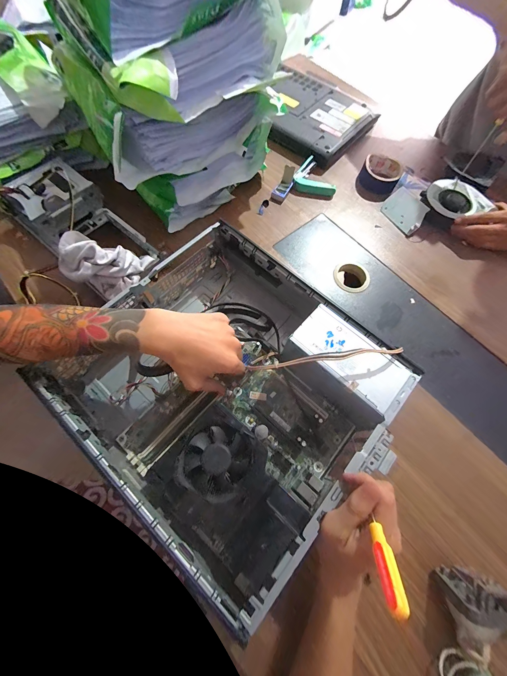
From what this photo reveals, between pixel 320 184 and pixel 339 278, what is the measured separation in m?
0.234

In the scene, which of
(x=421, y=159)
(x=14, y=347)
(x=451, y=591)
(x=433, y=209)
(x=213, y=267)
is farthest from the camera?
(x=421, y=159)

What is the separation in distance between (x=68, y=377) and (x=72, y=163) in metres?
0.461

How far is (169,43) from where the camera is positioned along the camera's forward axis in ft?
1.084

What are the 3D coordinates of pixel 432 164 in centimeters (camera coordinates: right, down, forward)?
(43.4, -42.0, 62.1)

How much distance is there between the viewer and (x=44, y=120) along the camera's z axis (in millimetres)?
455

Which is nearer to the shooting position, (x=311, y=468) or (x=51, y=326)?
(x=51, y=326)

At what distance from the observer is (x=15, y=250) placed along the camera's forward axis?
0.478 m

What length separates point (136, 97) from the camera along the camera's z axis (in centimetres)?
32.5

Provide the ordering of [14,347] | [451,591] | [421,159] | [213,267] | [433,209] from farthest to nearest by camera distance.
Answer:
1. [421,159]
2. [433,209]
3. [213,267]
4. [451,591]
5. [14,347]

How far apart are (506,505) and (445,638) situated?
199mm

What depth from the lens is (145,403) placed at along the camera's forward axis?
1.286 ft

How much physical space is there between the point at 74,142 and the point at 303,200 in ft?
1.561

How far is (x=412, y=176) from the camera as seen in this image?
613 millimetres

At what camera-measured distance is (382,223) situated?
1.817 ft

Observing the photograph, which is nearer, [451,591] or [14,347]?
[14,347]

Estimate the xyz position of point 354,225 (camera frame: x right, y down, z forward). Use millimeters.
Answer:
(217, -242, 549)

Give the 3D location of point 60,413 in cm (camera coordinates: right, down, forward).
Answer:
(-22.2, 8.7, 29.5)

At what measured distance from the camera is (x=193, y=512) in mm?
334

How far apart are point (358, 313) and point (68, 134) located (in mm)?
652

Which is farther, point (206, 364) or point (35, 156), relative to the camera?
point (35, 156)

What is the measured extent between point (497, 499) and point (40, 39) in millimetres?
1384

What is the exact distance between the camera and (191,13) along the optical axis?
1.066 ft
